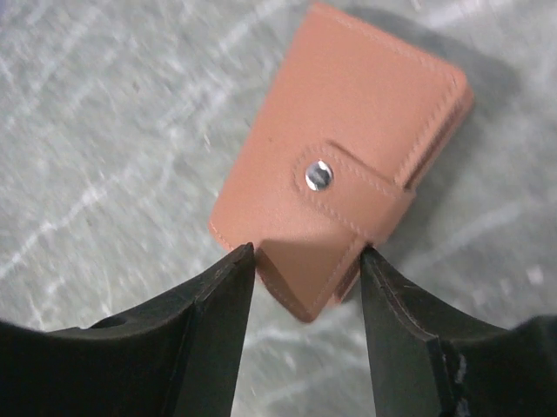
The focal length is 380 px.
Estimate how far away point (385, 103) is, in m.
0.127
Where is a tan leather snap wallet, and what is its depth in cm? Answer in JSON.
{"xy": [336, 147], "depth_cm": 13.3}
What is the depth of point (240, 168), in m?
0.154
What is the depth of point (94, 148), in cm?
25.1
